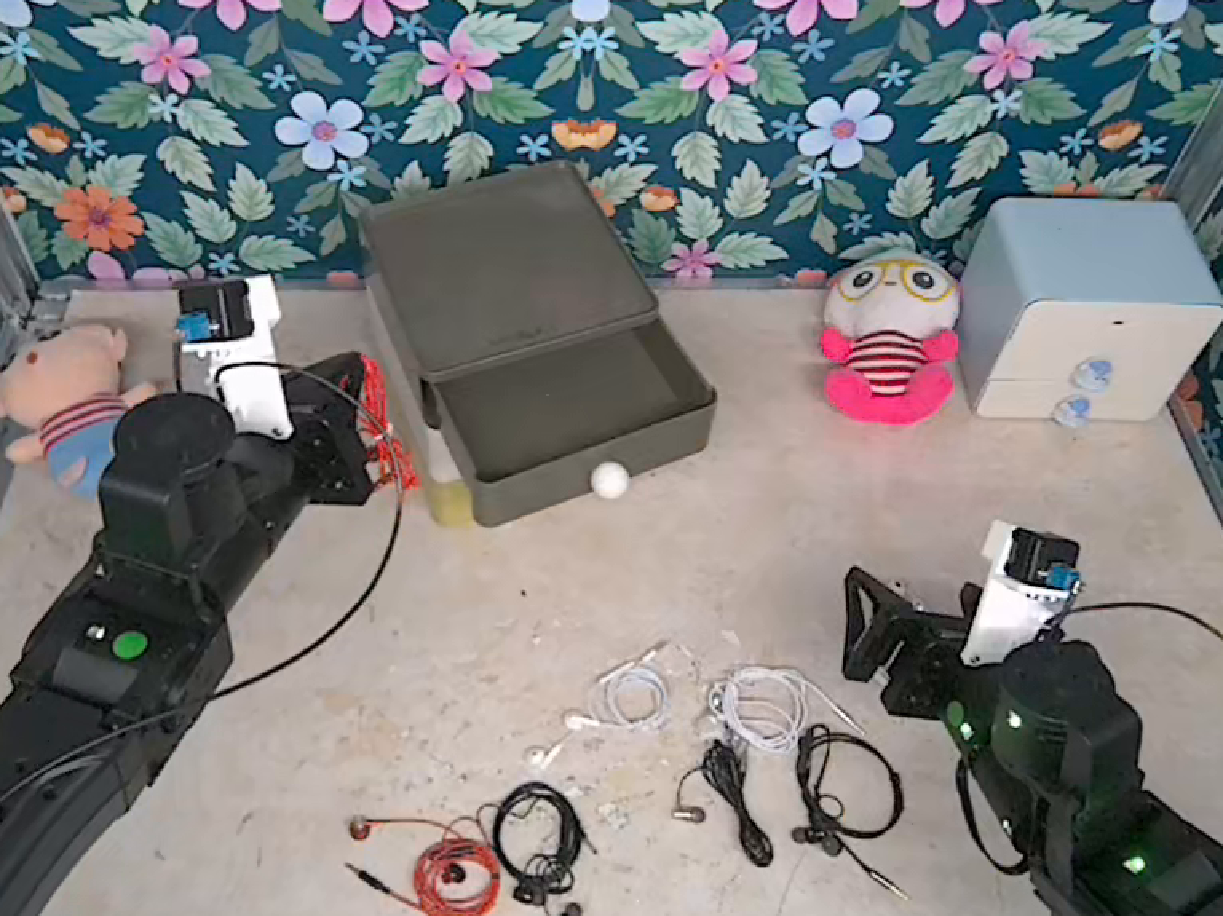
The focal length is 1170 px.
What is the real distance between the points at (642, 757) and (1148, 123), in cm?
76.6
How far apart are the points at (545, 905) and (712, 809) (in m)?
0.145
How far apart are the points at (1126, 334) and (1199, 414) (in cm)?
22.1
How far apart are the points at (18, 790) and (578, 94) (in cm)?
79.4
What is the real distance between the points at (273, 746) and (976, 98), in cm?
84.9
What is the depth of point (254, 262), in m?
1.234
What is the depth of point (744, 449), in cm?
110.7
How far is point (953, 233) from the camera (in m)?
1.219
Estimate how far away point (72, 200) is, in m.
1.185
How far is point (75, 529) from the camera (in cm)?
104.3
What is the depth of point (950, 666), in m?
0.728
